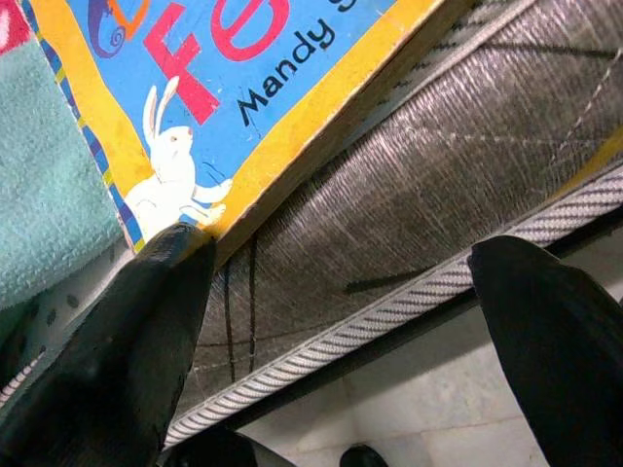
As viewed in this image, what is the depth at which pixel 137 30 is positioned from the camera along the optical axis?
0.128 metres

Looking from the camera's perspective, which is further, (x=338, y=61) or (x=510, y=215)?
(x=510, y=215)

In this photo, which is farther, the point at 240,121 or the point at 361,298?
the point at 361,298

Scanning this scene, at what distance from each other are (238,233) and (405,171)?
0.151 feet

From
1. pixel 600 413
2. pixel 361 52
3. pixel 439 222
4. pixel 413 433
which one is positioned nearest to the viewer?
pixel 600 413

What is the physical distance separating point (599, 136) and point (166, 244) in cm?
10.1

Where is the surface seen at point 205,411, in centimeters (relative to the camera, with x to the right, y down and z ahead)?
(-4.5, 7.6, 16.7)

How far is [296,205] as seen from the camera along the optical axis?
10.6cm

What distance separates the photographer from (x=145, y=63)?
12.4cm

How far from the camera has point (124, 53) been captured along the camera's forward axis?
13.0 cm

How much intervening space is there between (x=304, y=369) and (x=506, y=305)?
84 mm

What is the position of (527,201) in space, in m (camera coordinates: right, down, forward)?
(0.057, -0.008, 0.106)

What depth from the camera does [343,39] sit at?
88mm

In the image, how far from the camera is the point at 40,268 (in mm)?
131

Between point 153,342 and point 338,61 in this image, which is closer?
point 153,342

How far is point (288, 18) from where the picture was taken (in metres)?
0.097

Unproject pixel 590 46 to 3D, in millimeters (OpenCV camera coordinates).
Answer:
(55, -37, 79)

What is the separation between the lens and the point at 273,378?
0.152 metres

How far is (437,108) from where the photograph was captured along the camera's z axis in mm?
90

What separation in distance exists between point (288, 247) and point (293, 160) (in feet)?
0.095

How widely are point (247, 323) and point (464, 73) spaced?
95 millimetres

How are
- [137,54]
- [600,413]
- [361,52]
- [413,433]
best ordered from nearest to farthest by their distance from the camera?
[600,413] < [361,52] < [137,54] < [413,433]

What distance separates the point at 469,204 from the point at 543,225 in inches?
0.99
